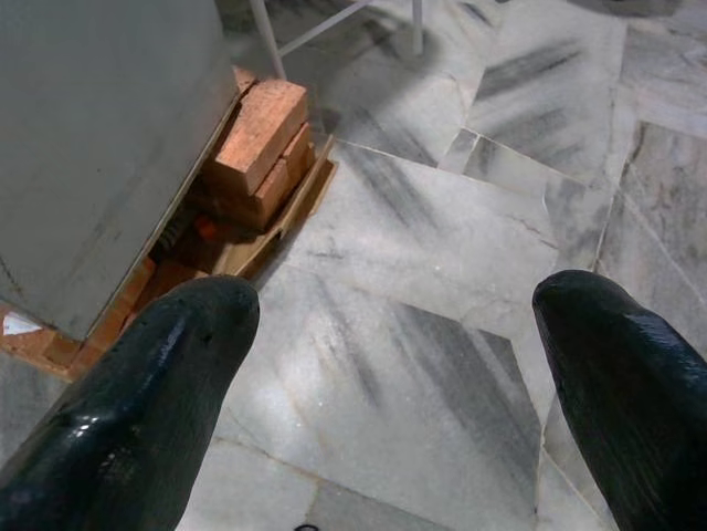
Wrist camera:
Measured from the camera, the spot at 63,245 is 44cm away.
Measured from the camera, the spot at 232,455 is 67cm away.
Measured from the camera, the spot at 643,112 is 101cm away.
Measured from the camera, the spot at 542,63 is 107cm away.
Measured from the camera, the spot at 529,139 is 96cm away.
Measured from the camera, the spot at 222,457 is 67cm away.
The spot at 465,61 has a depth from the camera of 107cm.
